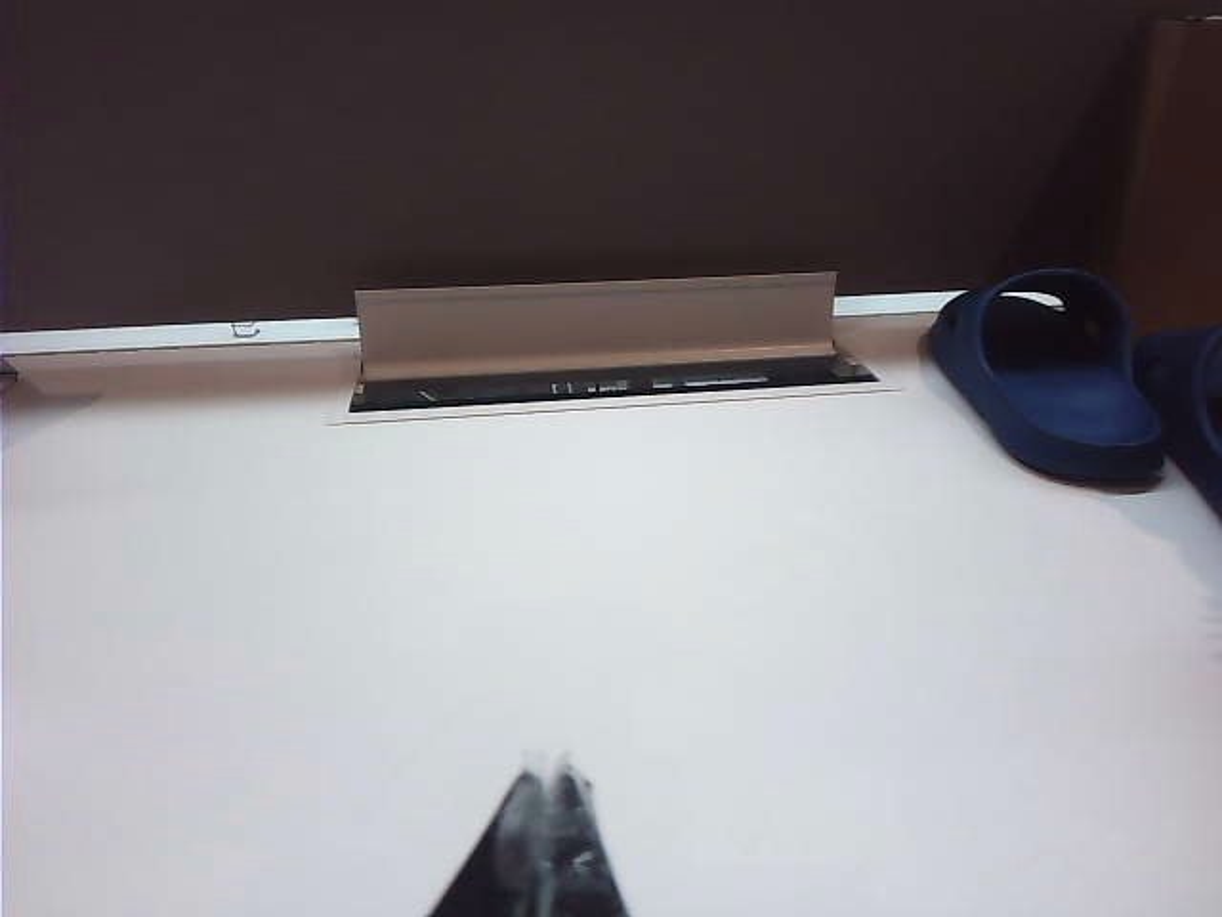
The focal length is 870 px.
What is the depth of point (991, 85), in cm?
63.9
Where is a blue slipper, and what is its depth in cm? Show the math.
Location: (1041, 371)
Edges: (977, 410), (1131, 363)
Size in pixels = sqrt((1131 - 977)^2 + (410 - 363)^2) = 161 px
Real size: about 10.0 cm
Depth = focal length * real size / size in pixels = 870 * 10.0 / 161 = 54.0 cm
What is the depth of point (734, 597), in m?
0.395
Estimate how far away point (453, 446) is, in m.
0.526
